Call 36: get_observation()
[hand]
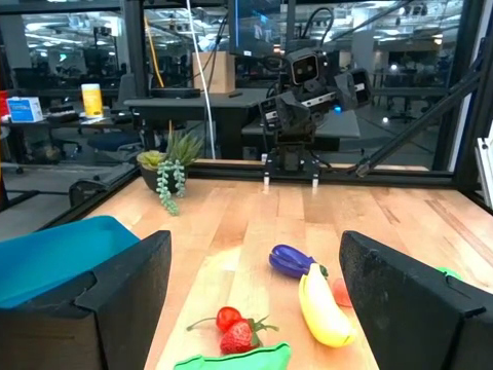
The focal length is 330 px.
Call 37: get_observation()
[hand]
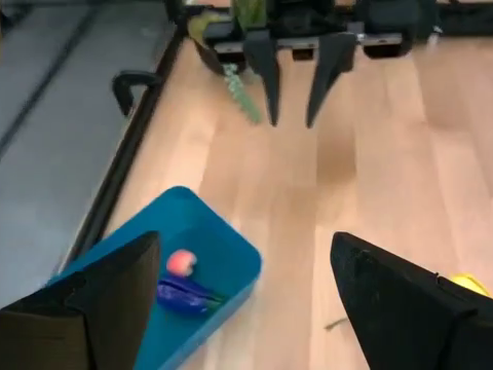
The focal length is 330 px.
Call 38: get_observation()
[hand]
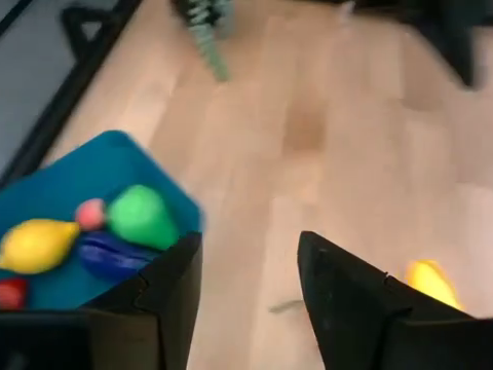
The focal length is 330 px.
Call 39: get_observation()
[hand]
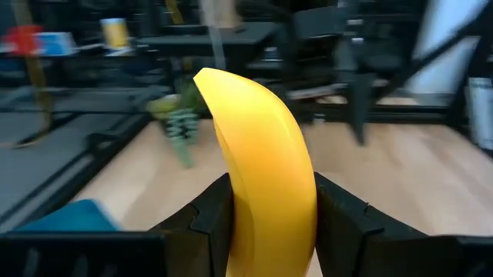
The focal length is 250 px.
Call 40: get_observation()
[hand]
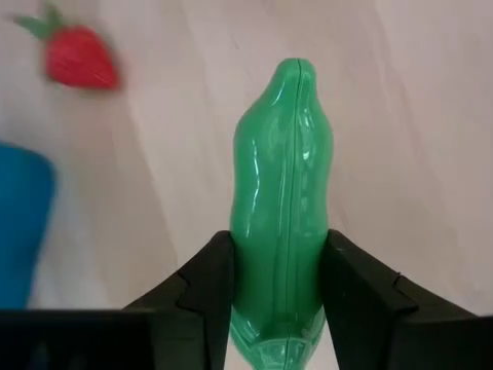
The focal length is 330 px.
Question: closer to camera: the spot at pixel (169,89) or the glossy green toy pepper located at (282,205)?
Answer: Closer: the glossy green toy pepper located at (282,205)

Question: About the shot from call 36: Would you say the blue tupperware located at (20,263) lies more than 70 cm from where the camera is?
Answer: Nope.

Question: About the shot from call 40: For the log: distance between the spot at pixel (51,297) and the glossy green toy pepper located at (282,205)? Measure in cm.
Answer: Estimated: 17.3 cm.

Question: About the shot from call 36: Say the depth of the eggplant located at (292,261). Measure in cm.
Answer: That's 40.2 cm.

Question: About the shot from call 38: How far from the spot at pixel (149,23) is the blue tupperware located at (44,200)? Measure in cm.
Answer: Roughly 31.5 cm in a straight line.

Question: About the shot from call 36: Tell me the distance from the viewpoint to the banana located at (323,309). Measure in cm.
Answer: I'd estimate 30.9 cm.

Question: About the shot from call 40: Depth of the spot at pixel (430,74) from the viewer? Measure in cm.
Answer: The spot at pixel (430,74) sits about 15.8 cm away.

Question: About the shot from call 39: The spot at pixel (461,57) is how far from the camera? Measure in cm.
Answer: 51.8 cm from the camera.

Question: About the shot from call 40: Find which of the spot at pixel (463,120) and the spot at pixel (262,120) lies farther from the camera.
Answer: The spot at pixel (463,120).

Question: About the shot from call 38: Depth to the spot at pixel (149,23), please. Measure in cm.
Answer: Close to 46.4 cm.

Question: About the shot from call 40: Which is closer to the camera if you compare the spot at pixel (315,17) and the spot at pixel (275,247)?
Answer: The closer one is the spot at pixel (275,247).

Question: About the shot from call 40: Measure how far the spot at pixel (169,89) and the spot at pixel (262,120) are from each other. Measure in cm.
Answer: That's roughly 11.1 cm.

